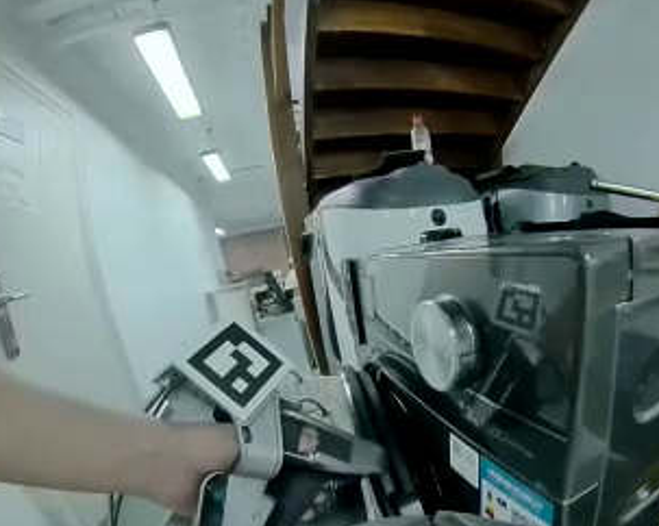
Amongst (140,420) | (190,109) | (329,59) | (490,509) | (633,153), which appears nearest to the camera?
(490,509)

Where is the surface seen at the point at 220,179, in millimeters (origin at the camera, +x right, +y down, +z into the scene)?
(-1461, -1131, 4659)

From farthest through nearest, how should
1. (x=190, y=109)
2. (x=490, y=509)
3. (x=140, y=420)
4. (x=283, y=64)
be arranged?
1. (x=190, y=109)
2. (x=283, y=64)
3. (x=140, y=420)
4. (x=490, y=509)

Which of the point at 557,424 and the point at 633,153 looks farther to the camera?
the point at 633,153

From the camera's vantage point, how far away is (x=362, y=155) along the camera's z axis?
1966mm

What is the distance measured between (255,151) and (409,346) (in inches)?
186.60

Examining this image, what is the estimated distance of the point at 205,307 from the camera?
4.244 m

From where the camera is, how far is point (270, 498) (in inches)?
8.13

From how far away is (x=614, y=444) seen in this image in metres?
0.111

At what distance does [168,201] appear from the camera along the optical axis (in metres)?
3.796

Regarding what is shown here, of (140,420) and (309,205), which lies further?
(309,205)

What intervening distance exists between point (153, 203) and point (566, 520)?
3.755m

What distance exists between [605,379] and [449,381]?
0.309 ft

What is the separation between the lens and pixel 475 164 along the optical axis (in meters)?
2.107

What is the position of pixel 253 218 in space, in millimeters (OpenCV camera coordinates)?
(-1076, -637, 4947)

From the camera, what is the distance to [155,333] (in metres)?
2.608

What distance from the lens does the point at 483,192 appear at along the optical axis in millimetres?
1367

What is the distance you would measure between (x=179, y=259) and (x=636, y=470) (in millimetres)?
4055

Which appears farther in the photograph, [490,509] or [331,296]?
[331,296]

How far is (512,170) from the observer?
4.089 ft

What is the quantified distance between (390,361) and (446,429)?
132mm

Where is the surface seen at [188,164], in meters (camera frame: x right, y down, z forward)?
(-1.883, -1.332, 4.557)

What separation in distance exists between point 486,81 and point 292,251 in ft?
4.669
